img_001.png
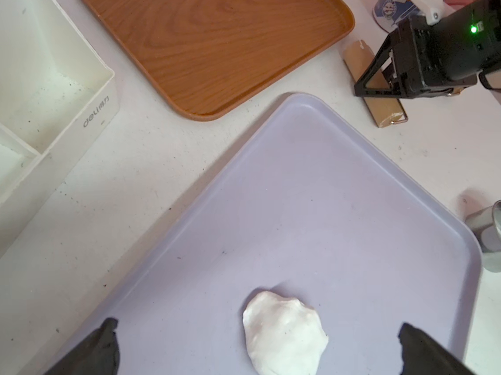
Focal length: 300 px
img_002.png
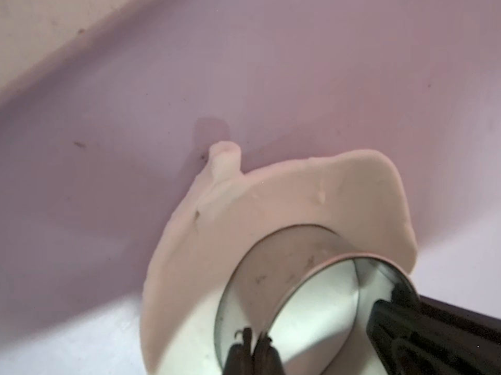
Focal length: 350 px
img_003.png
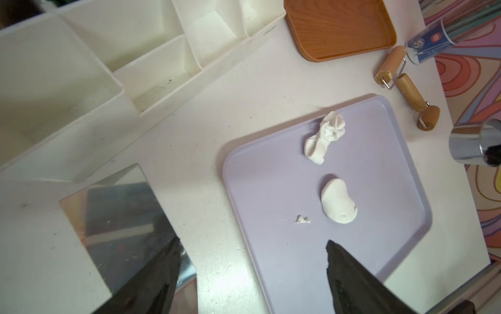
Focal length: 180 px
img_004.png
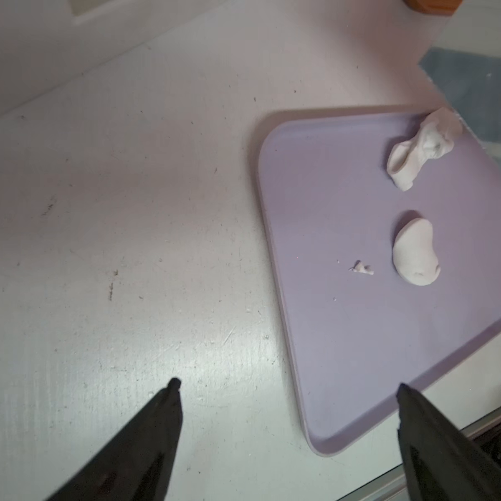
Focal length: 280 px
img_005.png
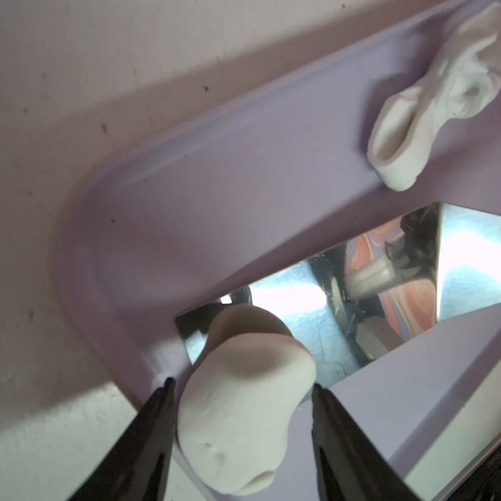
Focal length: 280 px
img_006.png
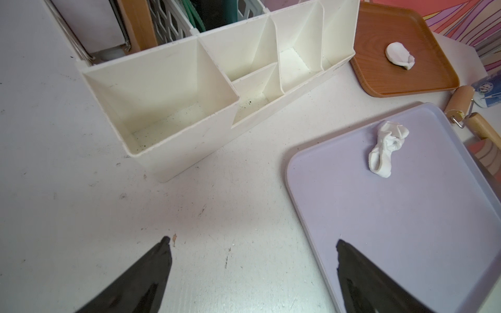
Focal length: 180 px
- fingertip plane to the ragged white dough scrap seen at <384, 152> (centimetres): 18.0
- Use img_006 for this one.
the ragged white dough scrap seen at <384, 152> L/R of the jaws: right
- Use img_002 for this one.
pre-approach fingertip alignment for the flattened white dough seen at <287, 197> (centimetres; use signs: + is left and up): (-1.3, 2.9)
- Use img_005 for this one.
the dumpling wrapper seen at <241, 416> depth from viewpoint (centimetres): 8.9
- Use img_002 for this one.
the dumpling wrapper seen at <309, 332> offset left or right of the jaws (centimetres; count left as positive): -2.2
